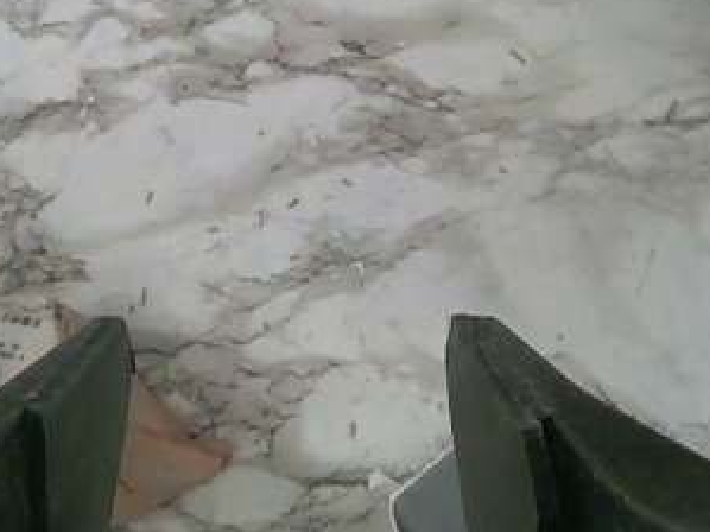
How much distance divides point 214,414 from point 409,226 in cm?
12.3

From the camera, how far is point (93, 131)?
503 millimetres

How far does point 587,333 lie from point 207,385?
0.572 ft

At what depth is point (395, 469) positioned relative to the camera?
387 mm

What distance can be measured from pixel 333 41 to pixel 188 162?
3.74 inches

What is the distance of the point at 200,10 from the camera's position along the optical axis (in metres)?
0.49

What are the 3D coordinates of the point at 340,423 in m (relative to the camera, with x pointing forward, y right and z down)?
(0.402, -0.006, 0.067)

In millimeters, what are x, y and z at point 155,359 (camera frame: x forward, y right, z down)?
(449, -96, 45)

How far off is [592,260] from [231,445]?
177 millimetres

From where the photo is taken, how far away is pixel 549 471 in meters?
0.09

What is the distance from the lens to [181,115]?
1.573 feet

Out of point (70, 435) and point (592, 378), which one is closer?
point (70, 435)

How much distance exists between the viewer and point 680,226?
0.36 meters

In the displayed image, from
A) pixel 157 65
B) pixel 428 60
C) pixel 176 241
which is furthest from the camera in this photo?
pixel 157 65

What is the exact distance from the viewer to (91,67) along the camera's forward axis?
0.52 meters

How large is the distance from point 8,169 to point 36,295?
8.4 cm

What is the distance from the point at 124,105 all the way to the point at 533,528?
1.450 ft

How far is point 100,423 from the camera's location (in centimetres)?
12.7

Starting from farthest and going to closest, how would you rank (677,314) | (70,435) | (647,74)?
(647,74) → (677,314) → (70,435)

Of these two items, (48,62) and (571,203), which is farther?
(48,62)

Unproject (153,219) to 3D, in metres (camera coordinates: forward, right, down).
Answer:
(0.470, -0.102, -0.024)

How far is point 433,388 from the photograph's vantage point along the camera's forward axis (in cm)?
38.9

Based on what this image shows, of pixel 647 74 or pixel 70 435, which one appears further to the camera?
pixel 647 74
